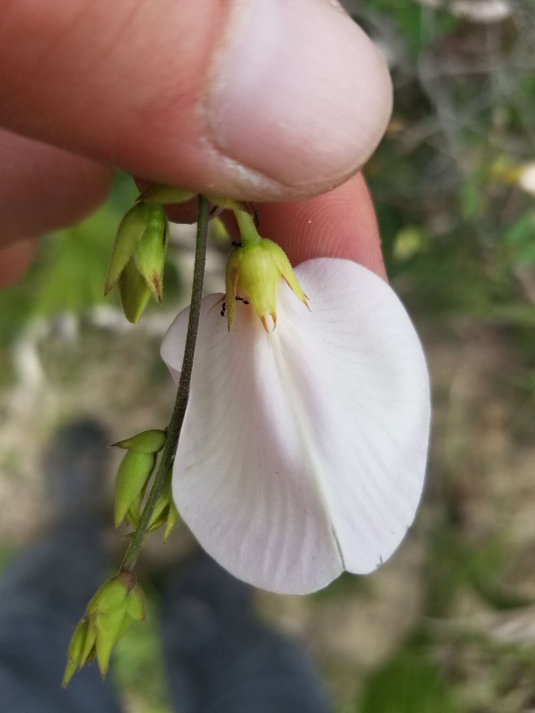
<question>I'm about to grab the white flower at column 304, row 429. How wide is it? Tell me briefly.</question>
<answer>Probably around 0.024m.</answer>
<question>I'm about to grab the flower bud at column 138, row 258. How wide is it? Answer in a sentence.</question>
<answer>My estimate is 0.005m.</answer>
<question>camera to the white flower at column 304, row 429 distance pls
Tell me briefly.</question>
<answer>0.088m.</answer>
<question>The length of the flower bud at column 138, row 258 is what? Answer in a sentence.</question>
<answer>I make the flower bud at column 138, row 258 about 0.010m.</answer>
